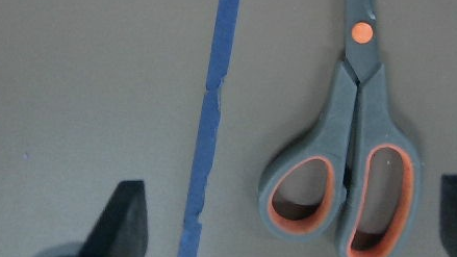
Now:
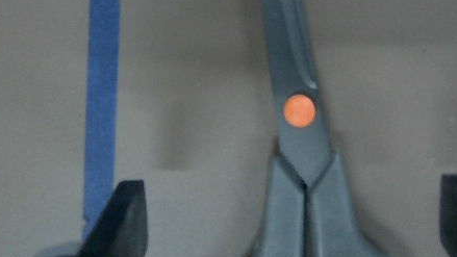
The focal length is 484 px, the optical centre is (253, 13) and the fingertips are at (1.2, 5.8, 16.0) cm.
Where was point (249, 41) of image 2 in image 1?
out of view
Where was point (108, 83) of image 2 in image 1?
[233, 1]
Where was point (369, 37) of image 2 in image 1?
out of view
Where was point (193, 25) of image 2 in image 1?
out of view
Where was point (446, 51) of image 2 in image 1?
out of view
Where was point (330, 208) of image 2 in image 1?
[373, 98]
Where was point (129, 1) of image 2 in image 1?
out of view
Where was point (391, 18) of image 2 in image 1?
out of view
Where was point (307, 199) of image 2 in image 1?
[359, 90]
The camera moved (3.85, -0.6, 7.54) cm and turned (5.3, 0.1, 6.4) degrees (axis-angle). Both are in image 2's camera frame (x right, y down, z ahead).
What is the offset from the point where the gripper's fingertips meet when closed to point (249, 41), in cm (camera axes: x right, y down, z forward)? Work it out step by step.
Match in image 1: out of view, so can't triangulate
Depth: about 15.9 cm
Right of the camera = (x - centre x) * depth / focal length = (249 - 253) * 15.9 / 484 = -0.1 cm
Down from the camera = (y - centre y) * depth / focal length = (41 - 13) * 15.9 / 484 = 0.9 cm
From the fingertips = (right, down, depth) - fingertips = (-0.1, 0.9, 15.9) - (1.2, 5.8, 16.0) = (-1.3, -4.9, -0.1) cm
Between the fingers? no
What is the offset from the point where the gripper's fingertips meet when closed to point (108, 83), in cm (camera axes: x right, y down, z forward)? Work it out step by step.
Match in image 1: (233, 1)
Lens distortion: small
With the camera's turn undone = (233, 1) rotated by (-5.3, -0.1, -6.4) degrees = (233, 48)
Parallax in x = 233 - 108 = 125 px
Pixels from centre = 233 - 253 = -20 px
Depth = (focal length * move right - pixels from centre * move ahead) / parallax = (484 * 3.85 - (-20) * 7.54) / 125 = (1863.4 - (-150.8)) / 125 = 2014.2 / 125 = 16.1 cm
Right of the camera = (x - centre x) * depth / focal length = (108 - 253) * 16.1 / 484 = -4.8 cm
Down from the camera = (y - centre y) * depth / focal length = (83 - 13) * 16.1 / 484 = 2.3 cm
From the fingertips = (right, down, depth) - fingertips = (-4.8, 2.3, 16.1) - (1.2, 5.8, 16.0) = (-6.0, -3.5, 0.1) cm
Between the fingers? no
